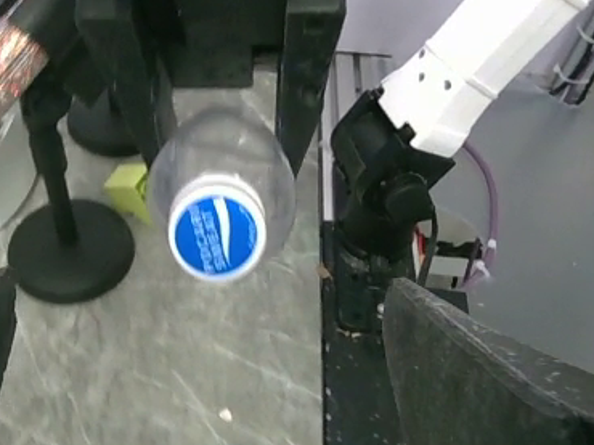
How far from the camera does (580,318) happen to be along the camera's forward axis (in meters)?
0.57

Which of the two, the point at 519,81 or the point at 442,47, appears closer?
the point at 442,47

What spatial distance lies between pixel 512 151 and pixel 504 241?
13.3cm

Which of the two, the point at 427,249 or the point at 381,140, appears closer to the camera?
the point at 381,140

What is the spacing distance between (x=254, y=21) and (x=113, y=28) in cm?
5.5

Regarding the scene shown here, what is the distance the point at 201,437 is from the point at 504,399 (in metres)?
0.40

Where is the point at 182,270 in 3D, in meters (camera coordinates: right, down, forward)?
(-0.101, 0.042, 0.548)

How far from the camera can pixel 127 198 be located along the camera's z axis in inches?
22.07

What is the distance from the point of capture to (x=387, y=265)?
56.6 centimetres

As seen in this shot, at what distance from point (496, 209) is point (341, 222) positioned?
16.8 centimetres

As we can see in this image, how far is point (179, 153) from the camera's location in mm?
226

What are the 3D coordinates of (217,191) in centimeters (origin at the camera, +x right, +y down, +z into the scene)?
(-2.4, -0.9, 18.4)

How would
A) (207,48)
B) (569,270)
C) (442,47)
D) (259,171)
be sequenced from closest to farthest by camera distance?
(259,171) < (207,48) < (442,47) < (569,270)

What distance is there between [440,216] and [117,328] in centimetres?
32.4

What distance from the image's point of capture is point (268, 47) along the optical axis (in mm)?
265

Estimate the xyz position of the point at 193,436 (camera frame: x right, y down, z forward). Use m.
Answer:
(-0.076, 0.157, 0.456)

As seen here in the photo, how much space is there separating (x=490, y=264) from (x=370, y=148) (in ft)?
0.63

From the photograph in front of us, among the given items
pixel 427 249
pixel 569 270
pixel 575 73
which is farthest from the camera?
pixel 575 73

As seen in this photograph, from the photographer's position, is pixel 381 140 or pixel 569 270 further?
pixel 569 270

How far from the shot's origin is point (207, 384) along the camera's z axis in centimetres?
48.4

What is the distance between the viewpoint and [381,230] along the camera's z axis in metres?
0.54

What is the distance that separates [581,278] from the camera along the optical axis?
1.982 ft

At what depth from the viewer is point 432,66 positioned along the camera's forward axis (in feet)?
1.49
